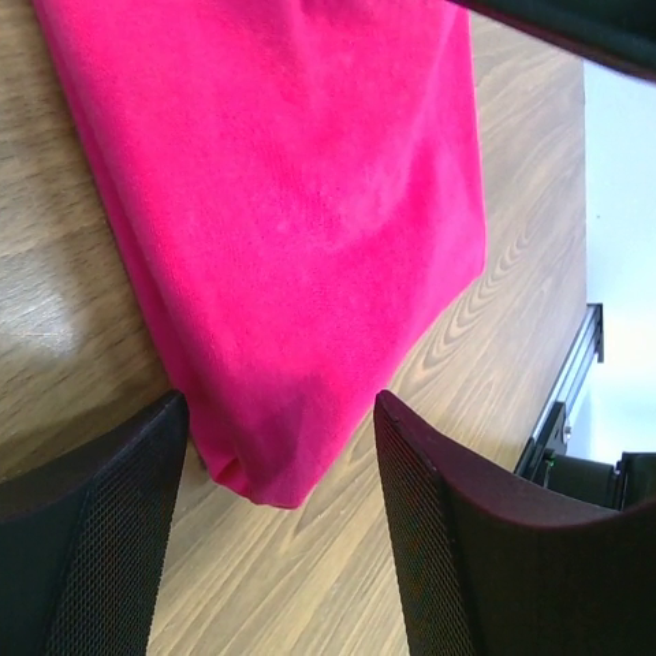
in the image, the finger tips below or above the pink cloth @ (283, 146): below
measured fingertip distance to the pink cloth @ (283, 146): 8 cm
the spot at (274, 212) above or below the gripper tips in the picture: above
